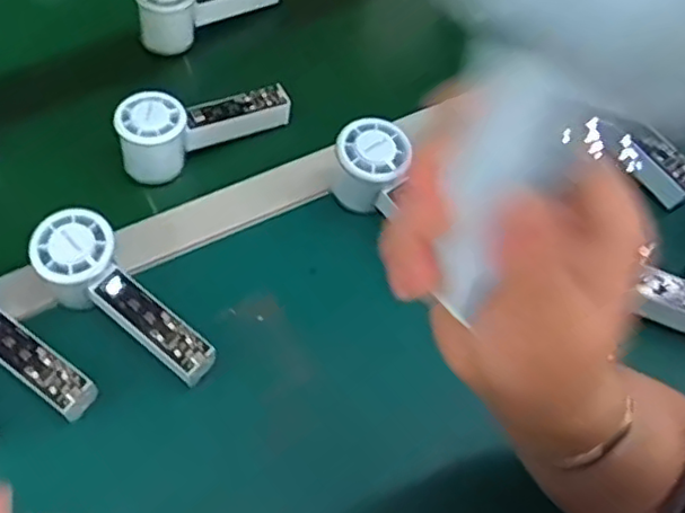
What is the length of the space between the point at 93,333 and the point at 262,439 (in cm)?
14.4

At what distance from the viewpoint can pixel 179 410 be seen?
0.474 m

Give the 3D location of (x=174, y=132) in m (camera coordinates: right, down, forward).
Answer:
(-0.139, -0.101, 0.538)

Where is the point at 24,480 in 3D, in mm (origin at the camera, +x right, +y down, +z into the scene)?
(-215, 149, 453)

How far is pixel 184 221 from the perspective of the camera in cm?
55.6

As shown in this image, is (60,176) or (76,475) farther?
(60,176)

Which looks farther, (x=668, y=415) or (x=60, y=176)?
(x=60, y=176)

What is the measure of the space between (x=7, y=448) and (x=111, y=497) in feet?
0.254

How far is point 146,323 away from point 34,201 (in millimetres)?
288

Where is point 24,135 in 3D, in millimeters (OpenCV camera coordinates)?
(-325, -122, 651)

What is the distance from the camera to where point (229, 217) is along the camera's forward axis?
555 millimetres

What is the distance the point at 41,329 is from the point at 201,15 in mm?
344

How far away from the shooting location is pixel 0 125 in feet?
2.105

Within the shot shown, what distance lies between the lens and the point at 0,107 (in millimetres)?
640

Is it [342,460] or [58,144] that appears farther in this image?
[58,144]

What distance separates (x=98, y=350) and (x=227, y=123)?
21.4 centimetres

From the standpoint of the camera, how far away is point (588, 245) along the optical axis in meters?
0.207

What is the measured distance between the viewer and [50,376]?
0.443m

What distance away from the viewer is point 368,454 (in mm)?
475

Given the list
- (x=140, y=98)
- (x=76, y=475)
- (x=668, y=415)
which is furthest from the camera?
(x=140, y=98)

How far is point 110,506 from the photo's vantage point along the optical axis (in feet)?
1.498

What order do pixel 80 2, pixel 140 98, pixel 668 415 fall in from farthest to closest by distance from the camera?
pixel 80 2 → pixel 140 98 → pixel 668 415

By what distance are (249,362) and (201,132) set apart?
202 mm
